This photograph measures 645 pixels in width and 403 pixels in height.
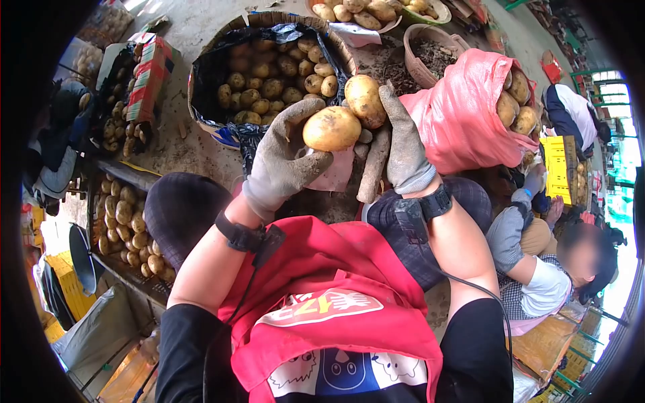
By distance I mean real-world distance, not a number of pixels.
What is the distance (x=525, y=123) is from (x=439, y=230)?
1.175 feet

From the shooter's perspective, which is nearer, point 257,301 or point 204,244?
point 204,244

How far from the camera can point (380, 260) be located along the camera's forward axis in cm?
41.0

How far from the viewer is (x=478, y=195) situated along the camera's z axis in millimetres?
310

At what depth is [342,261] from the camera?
0.414 m

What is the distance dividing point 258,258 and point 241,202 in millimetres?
98

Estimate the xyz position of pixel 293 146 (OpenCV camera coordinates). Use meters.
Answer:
(-0.061, -0.094, 0.279)

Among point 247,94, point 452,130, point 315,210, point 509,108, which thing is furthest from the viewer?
point 315,210

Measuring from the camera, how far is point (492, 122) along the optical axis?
283 mm

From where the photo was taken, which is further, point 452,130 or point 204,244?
point 452,130

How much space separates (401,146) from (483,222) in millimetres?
220

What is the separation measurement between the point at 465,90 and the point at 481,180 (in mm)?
648

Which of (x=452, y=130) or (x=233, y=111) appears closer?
(x=452, y=130)

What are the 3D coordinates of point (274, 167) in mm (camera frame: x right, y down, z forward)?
(-76, -55, 241)

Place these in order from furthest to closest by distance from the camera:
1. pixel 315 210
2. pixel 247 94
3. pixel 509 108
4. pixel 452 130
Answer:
pixel 315 210
pixel 247 94
pixel 452 130
pixel 509 108

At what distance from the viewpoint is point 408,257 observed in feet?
1.264

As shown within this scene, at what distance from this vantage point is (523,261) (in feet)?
1.276

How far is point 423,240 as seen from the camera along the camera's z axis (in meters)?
0.272

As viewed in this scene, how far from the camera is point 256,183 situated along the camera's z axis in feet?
0.817

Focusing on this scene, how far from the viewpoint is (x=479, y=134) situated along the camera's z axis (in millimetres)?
355

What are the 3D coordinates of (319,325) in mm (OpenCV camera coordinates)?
(-21, 141, 229)

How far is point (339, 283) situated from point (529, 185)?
0.689 meters

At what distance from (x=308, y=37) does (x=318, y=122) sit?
21.26 inches
